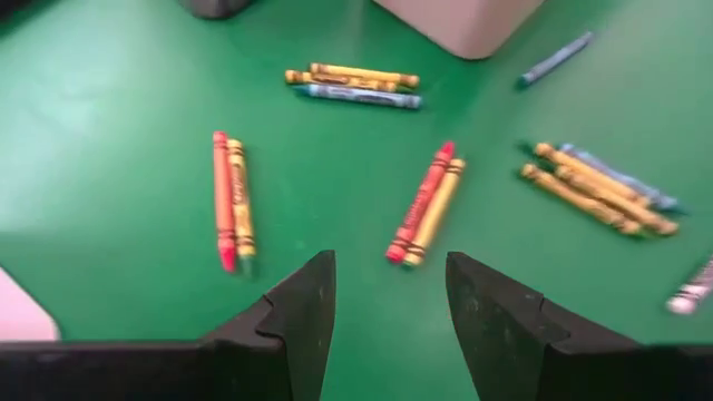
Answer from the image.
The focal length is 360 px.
<question>To widen the gap between the yellow-green crayon seen at 238,177 and the yellow crayon seen at 437,207 by moving only the yellow-green crayon seen at 238,177, should it be shoved right or left in the image?</question>
<answer>left</answer>
<question>Reading the scene right to left like a line of text, which comes first, the yellow crayon seen at 437,207 or the yellow-green crayon seen at 238,177?</question>
<answer>the yellow crayon</answer>
<question>Relative to the red crayon seen at 443,155, is a rightward gripper move in the camera view a move away from or toward it?</question>
<answer>toward</answer>
<question>Which direction, right or left, in the camera's frame, would you tell someone to slide the red crayon seen at 443,155 so it sits level with the gripper side to side?</question>
<answer>left</answer>
